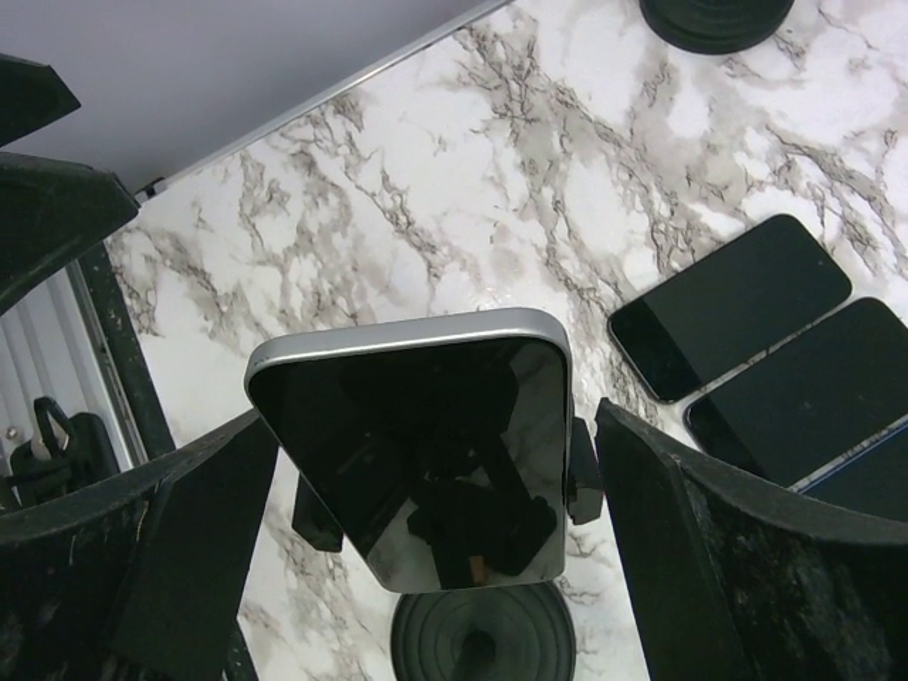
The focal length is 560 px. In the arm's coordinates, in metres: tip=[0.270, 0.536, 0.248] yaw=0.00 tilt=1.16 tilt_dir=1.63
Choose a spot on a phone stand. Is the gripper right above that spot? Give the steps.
Phone stand: at (483, 641)
Where the gripper would land: (434, 417)
Gap right in the image ~ -0.007 m (as if seen from straight overhead; perspective puts the point's pixel right of the landing spot)
Gap up in the image ~ -0.100 m
Image right, in the arm's axes = (cos(yaw), sin(yaw)) = (cos(0.00), sin(0.00)) = (1.000, 0.000)
Image up, in the arm's axes = (-sin(yaw), cos(yaw)) = (0.000, 1.000)
Move = gap right * image right + gap up * image up = -0.007 * (1.000, 0.000) + (-0.100) * (0.000, 1.000) = (-0.007, -0.100) m
Target = tip + move = (0.270, 0.536) + (-0.007, -0.100) = (0.263, 0.436) m
Distance to move = sqrt((-0.007)**2 + (-0.100)**2) = 0.100 m
Lined up (within 0.02 m)? 0.100 >= 0.02, so no
